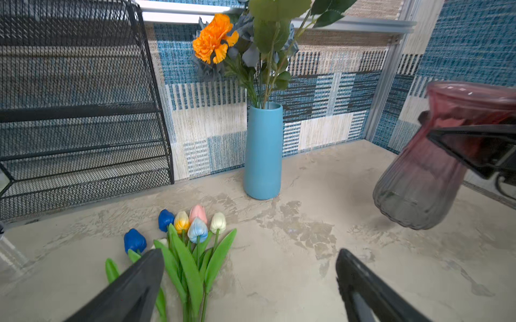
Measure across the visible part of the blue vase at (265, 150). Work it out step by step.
Physical size ≈ 8.3 cm
Endpoints: (246, 150), (282, 151)
Size in pixels = √((282 − 246)² + (151 − 150)²) = 36 px
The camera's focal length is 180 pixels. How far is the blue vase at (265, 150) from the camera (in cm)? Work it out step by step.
Depth = focal length × physical size / size in pixels = 180 × 8.3 / 36 = 41.5 cm
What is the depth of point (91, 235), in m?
0.381
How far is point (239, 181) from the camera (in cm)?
53.0
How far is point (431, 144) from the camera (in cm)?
26.2
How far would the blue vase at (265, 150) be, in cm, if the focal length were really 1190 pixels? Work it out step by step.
Depth = focal length × physical size / size in pixels = 1190 × 8.3 / 36 = 274.4 cm
